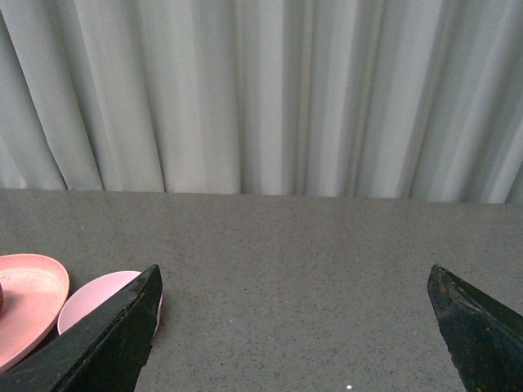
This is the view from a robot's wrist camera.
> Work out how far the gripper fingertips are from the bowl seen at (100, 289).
41.2 cm.
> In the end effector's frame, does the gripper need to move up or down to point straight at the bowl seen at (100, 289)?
Down.
